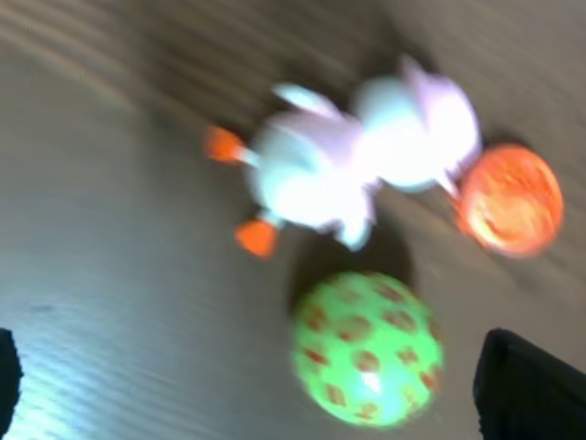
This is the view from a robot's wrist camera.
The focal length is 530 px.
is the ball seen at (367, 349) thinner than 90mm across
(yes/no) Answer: yes
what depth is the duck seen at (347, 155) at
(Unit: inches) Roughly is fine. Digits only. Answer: 9
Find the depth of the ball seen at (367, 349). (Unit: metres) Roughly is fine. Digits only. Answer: 0.21
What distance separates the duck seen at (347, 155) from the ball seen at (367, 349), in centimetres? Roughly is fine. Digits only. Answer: 8
